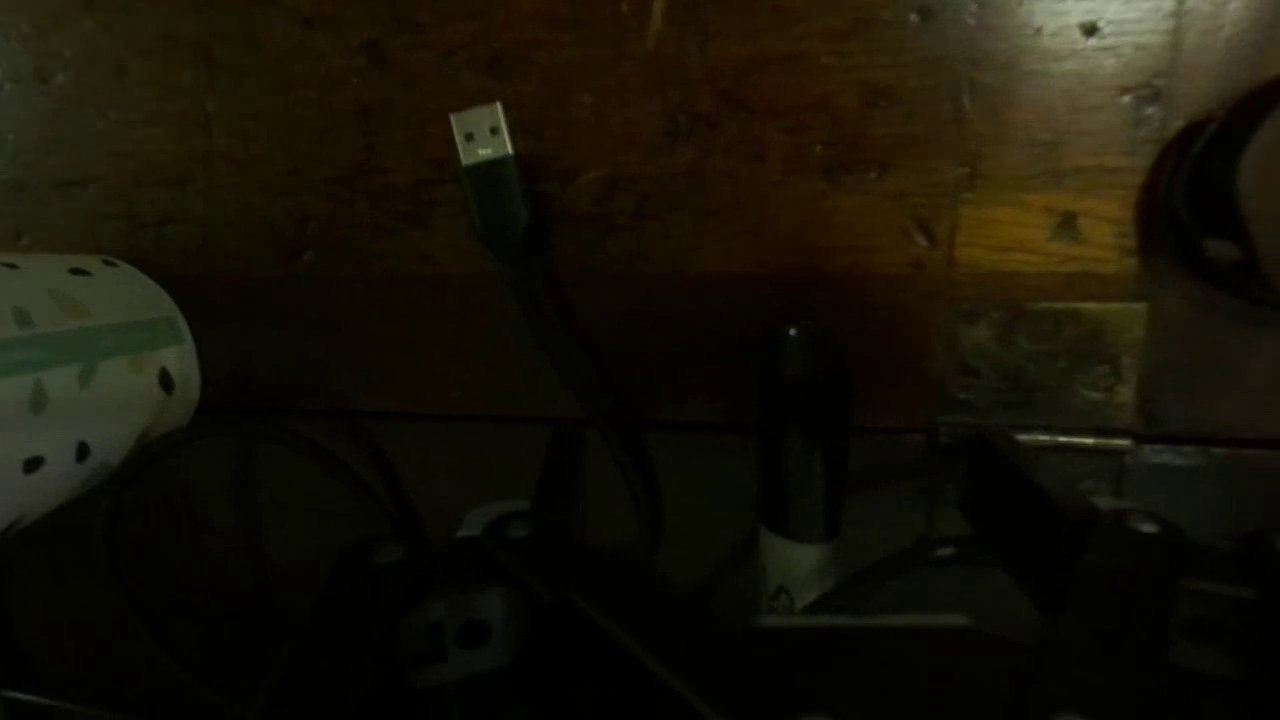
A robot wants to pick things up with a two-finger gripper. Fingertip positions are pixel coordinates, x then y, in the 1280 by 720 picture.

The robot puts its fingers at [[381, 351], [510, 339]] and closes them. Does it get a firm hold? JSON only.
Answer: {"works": false, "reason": "misses"}

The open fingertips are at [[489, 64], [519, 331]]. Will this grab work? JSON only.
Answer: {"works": false, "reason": "slips"}

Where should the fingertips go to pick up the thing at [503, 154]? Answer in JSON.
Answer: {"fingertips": [[435, 218], [578, 189]]}

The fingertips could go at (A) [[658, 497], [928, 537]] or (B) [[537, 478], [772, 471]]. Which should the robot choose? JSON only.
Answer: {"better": "A", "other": "finger_hits_object"}

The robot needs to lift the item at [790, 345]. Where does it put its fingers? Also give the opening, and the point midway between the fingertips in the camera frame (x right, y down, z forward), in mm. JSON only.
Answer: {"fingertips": [[709, 468], [892, 473]], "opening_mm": 44, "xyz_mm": [38, 26, 179]}

